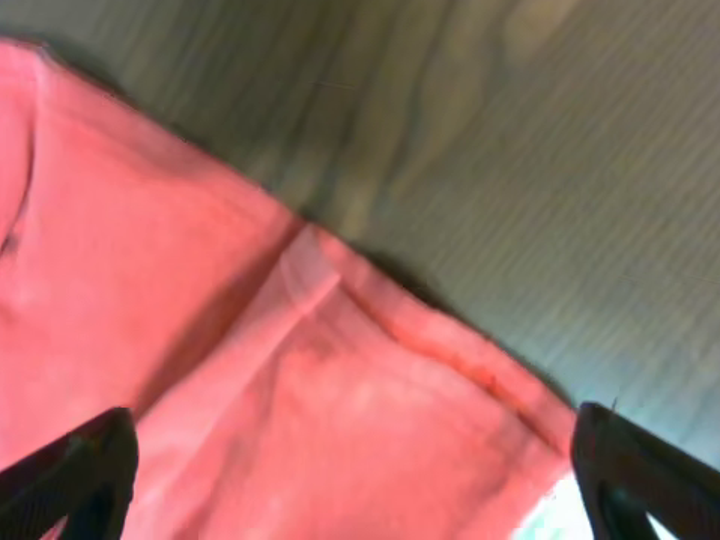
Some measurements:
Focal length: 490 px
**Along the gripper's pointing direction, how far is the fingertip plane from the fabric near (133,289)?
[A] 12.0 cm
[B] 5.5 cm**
[A]

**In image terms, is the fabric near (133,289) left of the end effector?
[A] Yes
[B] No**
[A]

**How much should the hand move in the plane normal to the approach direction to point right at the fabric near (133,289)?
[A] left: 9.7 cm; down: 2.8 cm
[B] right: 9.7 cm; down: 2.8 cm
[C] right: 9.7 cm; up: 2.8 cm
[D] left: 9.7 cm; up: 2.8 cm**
[A]

